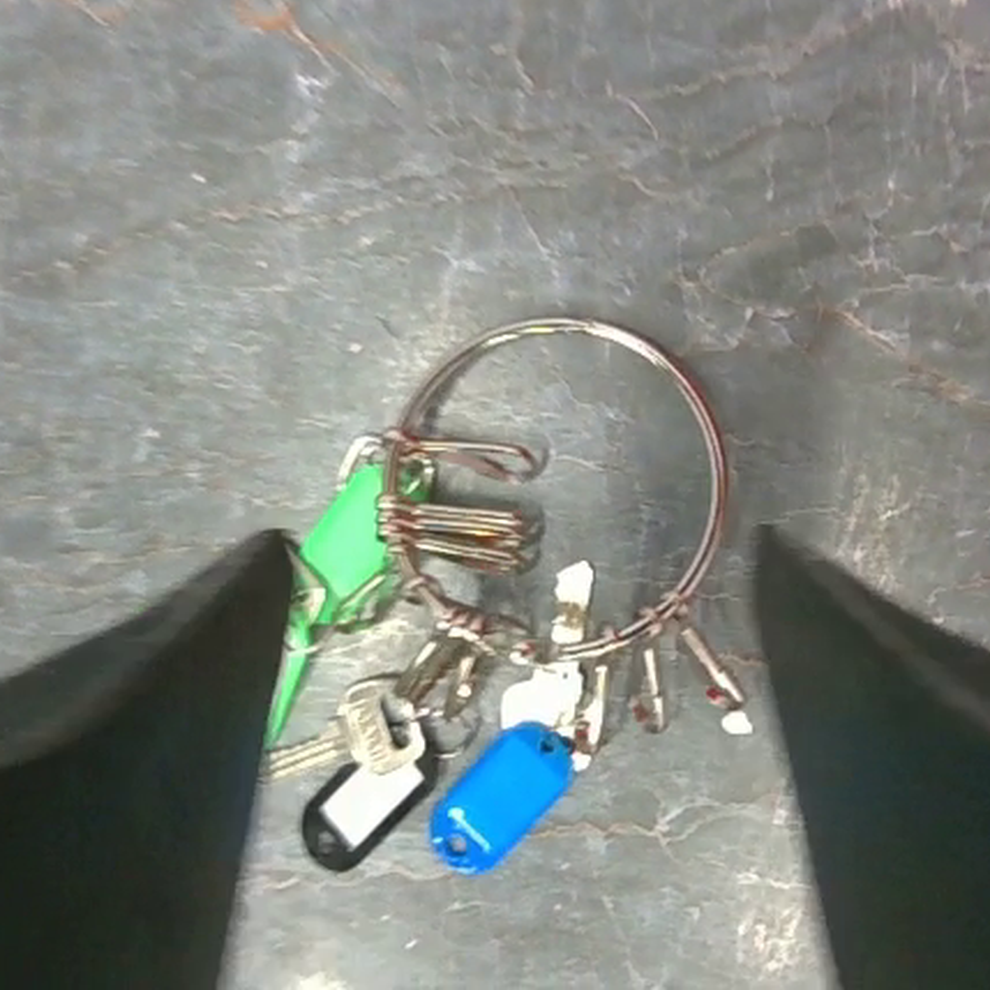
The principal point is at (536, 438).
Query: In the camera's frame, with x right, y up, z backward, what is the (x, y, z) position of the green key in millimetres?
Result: -50, -39, -262
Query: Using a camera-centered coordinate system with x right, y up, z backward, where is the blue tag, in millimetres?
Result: -9, -92, -257
